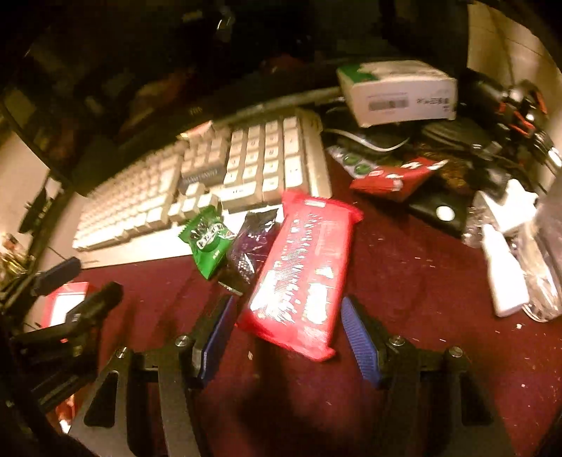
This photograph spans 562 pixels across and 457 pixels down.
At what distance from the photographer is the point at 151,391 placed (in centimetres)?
12.1

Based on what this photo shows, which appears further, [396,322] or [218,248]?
[218,248]

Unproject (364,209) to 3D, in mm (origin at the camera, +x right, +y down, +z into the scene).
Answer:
(58, -23, 152)

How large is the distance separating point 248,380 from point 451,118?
0.265 meters

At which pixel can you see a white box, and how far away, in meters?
(397, 91), 0.125 meters

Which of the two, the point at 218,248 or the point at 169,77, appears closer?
the point at 218,248

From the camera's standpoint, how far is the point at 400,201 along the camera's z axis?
0.127m

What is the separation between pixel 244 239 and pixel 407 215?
11.8 centimetres

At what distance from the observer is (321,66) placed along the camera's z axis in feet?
0.575

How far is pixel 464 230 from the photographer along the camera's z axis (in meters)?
0.113

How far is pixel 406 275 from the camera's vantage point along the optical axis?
0.118 metres

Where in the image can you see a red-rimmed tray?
[67, 299]

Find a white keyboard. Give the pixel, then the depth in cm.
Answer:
[148, 204], 20.7 cm

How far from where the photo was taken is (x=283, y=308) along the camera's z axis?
116mm

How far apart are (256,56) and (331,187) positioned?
18.4 cm

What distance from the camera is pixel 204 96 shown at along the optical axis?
20.2 centimetres

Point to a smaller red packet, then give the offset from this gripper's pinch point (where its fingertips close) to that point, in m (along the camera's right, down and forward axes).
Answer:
(397,178), offset (0.067, -0.075, -0.013)

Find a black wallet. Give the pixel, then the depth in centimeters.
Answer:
(439, 211), 12.2 centimeters

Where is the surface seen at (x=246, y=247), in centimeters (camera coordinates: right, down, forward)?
(-2.7, 0.4, 14.5)

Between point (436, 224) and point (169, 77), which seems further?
point (169, 77)

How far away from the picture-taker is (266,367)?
0.114 metres

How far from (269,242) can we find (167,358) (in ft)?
0.318
